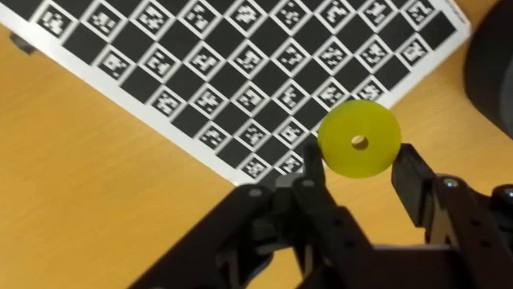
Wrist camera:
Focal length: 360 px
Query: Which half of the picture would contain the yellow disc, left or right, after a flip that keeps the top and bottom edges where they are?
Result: left
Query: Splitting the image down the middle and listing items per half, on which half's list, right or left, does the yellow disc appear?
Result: right
